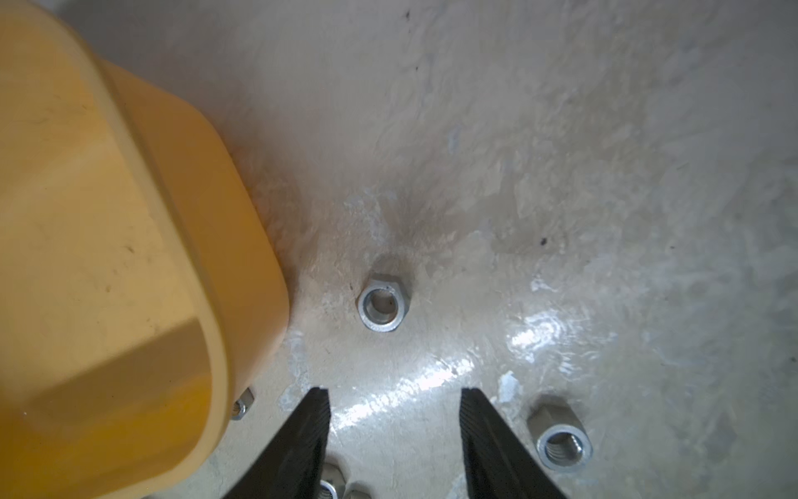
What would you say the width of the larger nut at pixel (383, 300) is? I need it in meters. Close to 0.02 meters.
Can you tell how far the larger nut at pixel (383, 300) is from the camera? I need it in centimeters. 15 centimeters, roughly.
